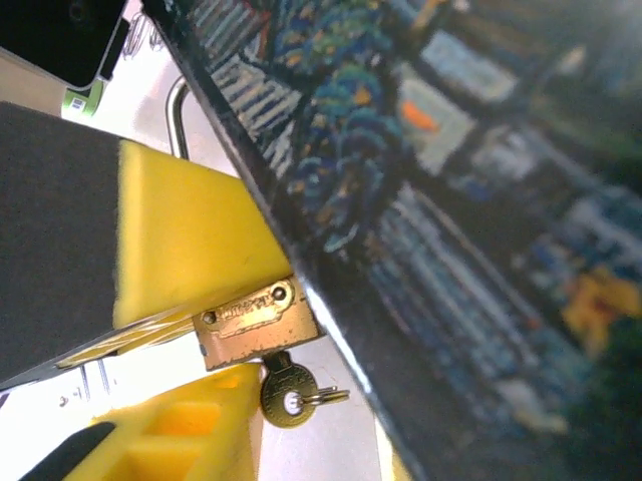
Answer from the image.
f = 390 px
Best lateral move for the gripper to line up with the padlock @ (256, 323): left.
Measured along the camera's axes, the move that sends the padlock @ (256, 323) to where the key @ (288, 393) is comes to 0.3 inches right, 0.7 inches down and 0.1 inches forward.
